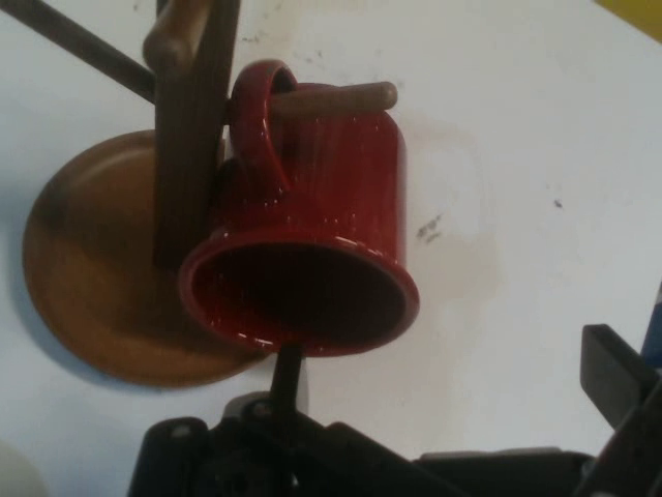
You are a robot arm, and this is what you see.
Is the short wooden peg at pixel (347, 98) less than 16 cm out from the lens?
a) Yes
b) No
b
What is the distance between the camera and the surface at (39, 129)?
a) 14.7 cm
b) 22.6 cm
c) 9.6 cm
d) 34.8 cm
d
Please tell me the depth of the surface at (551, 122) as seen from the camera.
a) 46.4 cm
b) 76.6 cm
a
